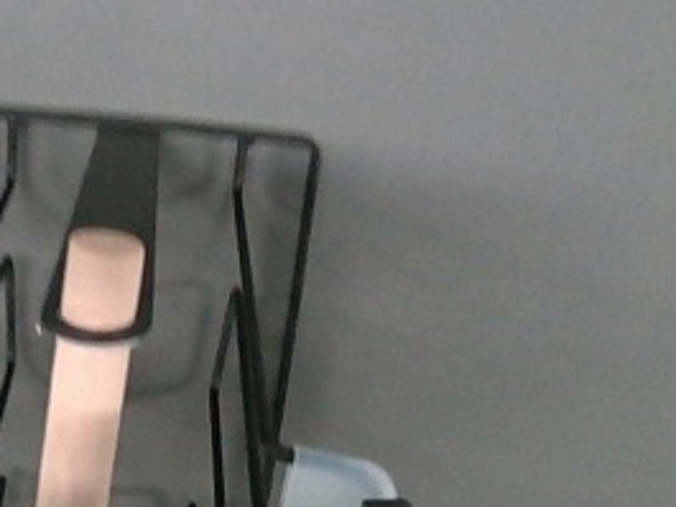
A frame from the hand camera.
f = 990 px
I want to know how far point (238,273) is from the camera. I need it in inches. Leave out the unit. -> 14.0
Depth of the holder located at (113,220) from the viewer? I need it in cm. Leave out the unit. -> 18.6
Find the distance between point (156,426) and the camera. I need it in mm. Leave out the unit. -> 369
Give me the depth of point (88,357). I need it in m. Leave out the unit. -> 0.172
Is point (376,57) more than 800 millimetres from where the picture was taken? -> No.
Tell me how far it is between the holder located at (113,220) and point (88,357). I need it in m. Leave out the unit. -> 0.029
